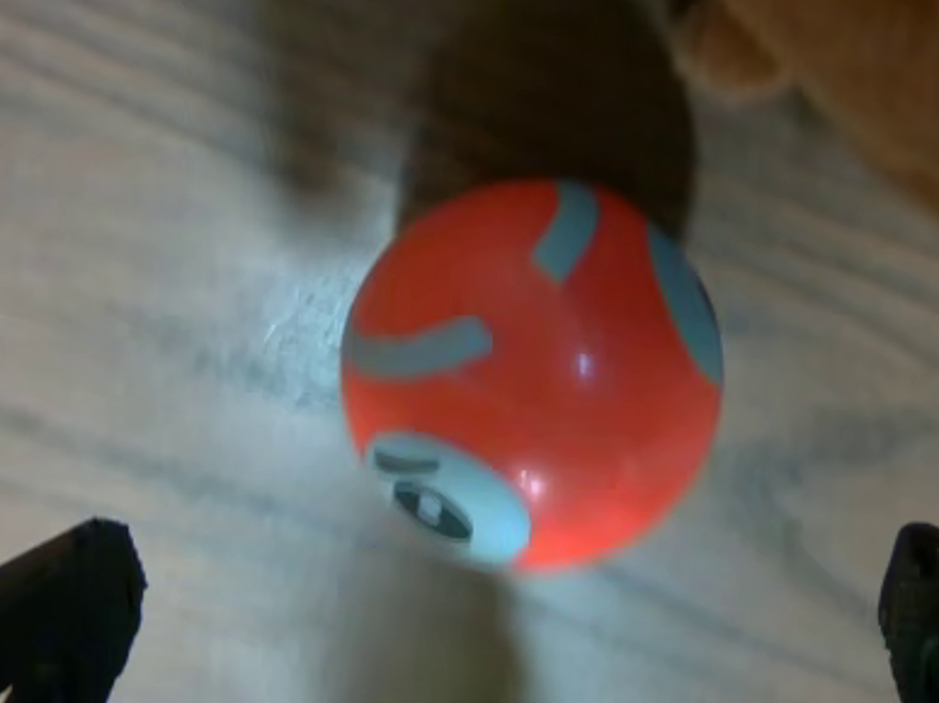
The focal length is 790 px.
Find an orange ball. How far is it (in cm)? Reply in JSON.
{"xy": [532, 359], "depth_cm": 9.8}
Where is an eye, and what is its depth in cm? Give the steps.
Position in the image: (447, 490)
Endpoints: (379, 438), (523, 550)
Apparent size = √((523 − 379)² + (550 − 438)²) = 182 px
True size ≈ 2.5 cm
Depth = focal length × true size / apparent size = 790 × 2.5 / 182 = 10.9 cm
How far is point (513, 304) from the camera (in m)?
0.10
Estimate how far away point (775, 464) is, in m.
0.17
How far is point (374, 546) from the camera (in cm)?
17.7
